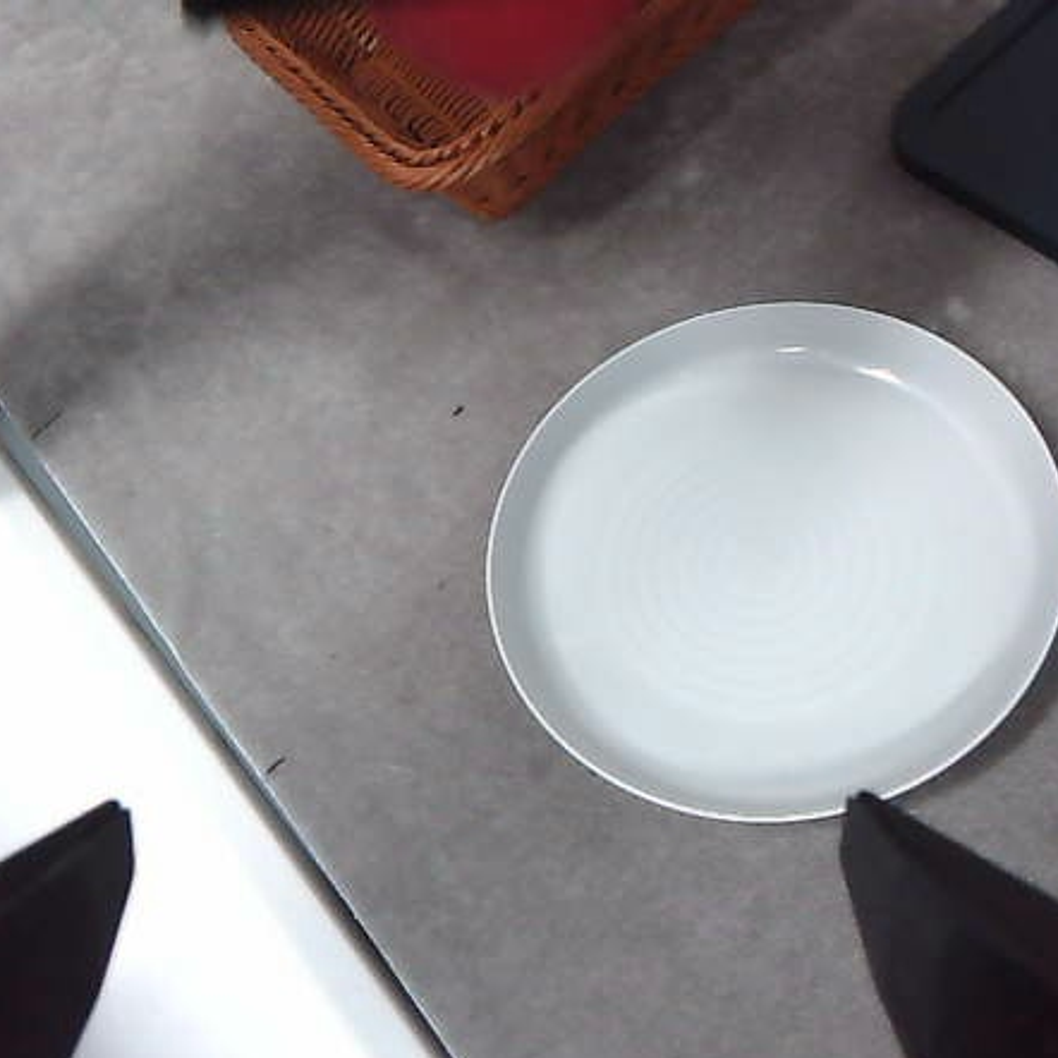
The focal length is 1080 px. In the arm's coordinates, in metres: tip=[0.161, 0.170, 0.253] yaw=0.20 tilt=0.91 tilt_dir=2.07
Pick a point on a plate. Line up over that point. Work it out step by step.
Plate: pixel (781, 558)
Spot straight below the gripper: (767, 1027)
Error right in the picture ≈ 0.022 m
Error up in the picture ≈ 0.147 m
Picture right, in the arm's axes = (cos(yaw), sin(yaw)) = (cos(0.20), sin(0.20)) = (0.980, 0.199)
Picture up, in the arm's axes = (-sin(yaw), cos(yaw)) = (-0.199, 0.980)
Move = error right × picture right + error up × picture up = 0.022 × (0.980, 0.199) + 0.147 × (-0.199, 0.980) = (-0.008, 0.148) m
Target = tip + move = (0.161, 0.170) + (-0.008, 0.148) = (0.153, 0.318) m
Distance to move = √((-0.008)² + 0.148²) = 0.148 m
Lined up already (within 0.02 m)? 0.148 ≥ 0.02, so no
